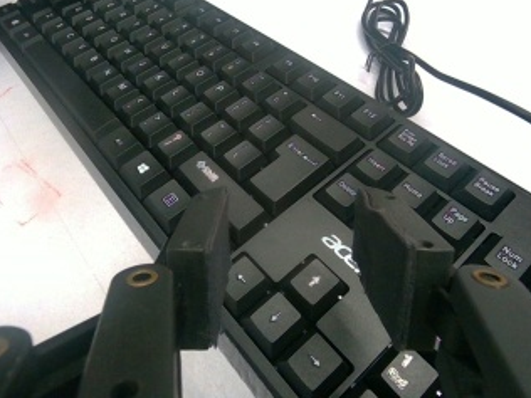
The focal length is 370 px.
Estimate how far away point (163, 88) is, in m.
0.200
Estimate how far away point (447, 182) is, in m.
0.151
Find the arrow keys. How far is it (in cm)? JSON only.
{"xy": [294, 289], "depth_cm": 13.1}
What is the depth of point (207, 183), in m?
0.161
